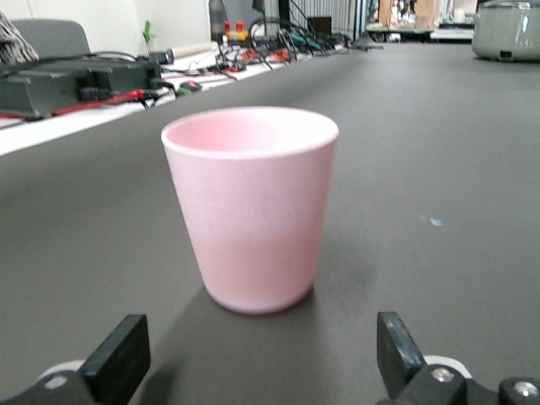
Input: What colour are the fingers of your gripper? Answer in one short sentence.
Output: Your gripper's fingers are black.
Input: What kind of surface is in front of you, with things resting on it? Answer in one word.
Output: Table
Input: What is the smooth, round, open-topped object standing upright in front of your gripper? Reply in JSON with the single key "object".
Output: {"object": "cup"}
Input: What's the span of the cup @ (253, 207) along its longest direction? (Unit: inches) Don't use digits.
Output: Four inches.
Input: With the gripper opened to 4 inches, will the cup @ (253, 207) fit between the fingers? (Y/N)
Output: Y.
Input: Tell me the distance from the viewpoint to the cup @ (253, 207). (Unit: inches) Don't use digits.
Output: Six inches.
